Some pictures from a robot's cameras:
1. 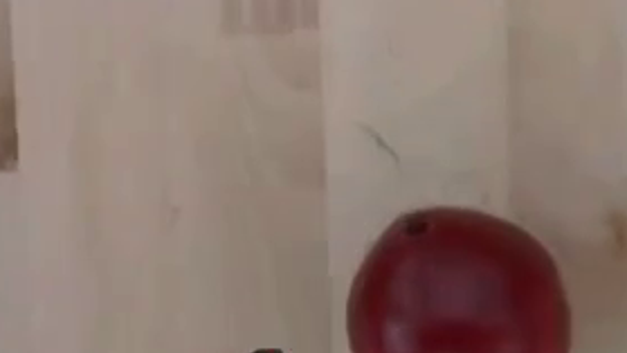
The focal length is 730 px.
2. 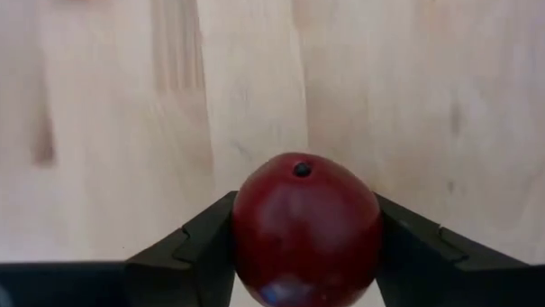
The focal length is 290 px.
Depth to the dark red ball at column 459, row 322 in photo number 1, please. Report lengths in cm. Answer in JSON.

{"value_cm": 13}

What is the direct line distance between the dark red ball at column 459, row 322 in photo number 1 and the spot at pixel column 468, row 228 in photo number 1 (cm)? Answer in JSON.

{"value_cm": 2}

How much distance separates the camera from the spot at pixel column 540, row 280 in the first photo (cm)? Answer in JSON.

{"value_cm": 14}

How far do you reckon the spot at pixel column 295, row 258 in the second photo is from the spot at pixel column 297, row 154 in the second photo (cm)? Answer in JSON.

{"value_cm": 3}

